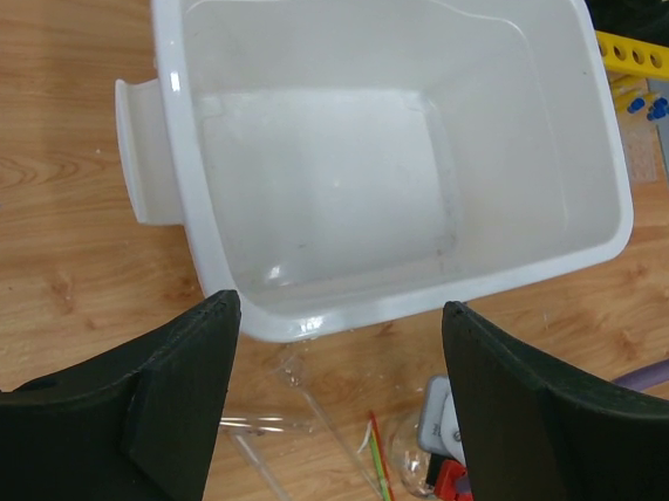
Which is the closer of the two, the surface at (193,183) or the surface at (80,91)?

surface at (193,183)

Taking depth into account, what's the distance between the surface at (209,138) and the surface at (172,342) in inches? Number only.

13.4

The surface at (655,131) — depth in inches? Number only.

25.6

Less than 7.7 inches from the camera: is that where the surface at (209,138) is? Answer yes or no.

no

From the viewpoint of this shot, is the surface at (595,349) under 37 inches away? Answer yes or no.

yes

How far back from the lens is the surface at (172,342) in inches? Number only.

3.9

